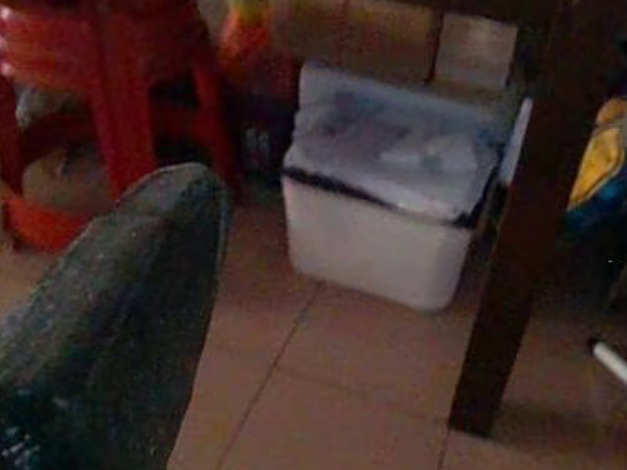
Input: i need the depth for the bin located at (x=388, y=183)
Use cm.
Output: 99.2
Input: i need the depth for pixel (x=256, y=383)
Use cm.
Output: 104.2
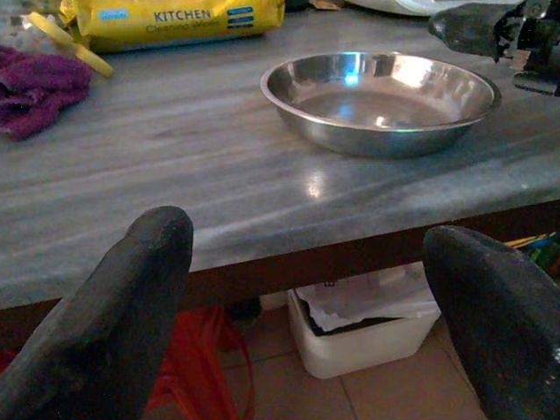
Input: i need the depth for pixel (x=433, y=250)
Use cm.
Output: 9.7
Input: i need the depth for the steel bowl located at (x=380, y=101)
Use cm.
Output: 28.6
